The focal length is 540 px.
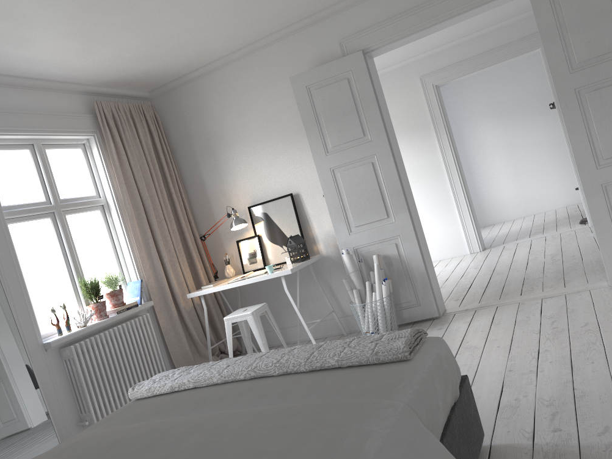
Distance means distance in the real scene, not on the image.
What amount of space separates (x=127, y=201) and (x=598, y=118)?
380 cm

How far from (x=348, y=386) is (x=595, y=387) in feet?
4.52

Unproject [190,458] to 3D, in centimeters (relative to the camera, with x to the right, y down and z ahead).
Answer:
(-33, 66, 155)

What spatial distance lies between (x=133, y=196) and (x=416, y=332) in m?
3.34

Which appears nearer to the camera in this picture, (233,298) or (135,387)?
(135,387)

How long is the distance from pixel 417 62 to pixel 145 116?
12.7 feet

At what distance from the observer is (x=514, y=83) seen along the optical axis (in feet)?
30.9

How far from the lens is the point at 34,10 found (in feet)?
10.5

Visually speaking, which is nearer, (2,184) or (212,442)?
(212,442)

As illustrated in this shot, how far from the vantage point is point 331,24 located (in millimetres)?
4638

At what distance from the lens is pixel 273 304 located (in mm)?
5295

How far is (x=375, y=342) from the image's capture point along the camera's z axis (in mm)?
2199

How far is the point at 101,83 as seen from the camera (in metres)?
4.79

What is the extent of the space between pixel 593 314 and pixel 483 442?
1.69 metres

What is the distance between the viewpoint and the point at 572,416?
2363 mm

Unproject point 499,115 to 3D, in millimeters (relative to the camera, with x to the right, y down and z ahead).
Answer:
(3438, -2020, 9587)

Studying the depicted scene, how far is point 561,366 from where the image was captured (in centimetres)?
291

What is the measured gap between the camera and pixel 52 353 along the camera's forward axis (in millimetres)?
3882

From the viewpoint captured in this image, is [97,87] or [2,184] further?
[97,87]

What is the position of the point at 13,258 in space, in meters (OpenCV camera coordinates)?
(-2.03, 0.20, 3.76)

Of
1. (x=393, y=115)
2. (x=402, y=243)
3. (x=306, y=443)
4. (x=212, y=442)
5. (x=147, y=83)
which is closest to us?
(x=306, y=443)

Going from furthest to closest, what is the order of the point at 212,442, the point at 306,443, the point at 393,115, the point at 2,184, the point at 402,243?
1. the point at 393,115
2. the point at 402,243
3. the point at 2,184
4. the point at 212,442
5. the point at 306,443

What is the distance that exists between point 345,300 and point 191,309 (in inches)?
56.6
